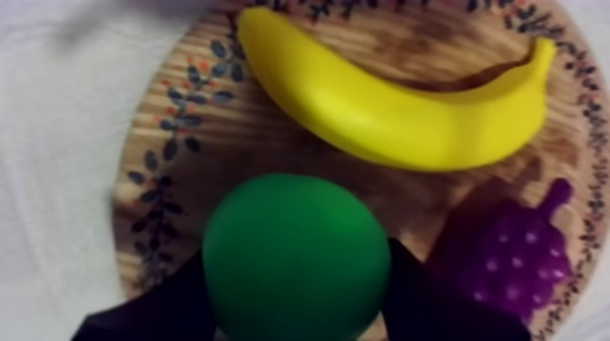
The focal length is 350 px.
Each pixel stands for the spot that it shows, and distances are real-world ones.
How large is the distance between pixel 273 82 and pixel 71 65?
9.4 centimetres

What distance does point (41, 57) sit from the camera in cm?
11.7

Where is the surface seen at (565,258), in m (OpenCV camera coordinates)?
(0.117, 0.041, 0.131)

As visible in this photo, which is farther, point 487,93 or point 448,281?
point 448,281

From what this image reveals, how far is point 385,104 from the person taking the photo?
0.370 feet

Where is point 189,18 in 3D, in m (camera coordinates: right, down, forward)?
(-0.050, -0.061, 0.125)

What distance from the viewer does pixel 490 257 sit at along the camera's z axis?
138 mm

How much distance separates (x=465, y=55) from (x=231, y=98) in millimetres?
105

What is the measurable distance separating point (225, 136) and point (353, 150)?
0.169 feet

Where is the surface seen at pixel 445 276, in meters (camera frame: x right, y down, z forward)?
(0.061, 0.049, 0.153)

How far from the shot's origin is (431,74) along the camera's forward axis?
0.478ft

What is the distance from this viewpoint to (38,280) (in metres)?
0.144

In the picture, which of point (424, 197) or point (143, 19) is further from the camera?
point (424, 197)

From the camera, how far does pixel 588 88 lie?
0.513ft

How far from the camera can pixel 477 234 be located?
14.5 cm

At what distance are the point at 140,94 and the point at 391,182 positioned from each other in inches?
4.60

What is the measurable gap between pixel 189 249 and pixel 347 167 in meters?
0.079

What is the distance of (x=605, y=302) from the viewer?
0.751ft

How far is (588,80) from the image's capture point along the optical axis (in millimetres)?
155

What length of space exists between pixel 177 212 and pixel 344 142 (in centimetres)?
7.6

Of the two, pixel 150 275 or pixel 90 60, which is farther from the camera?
pixel 150 275
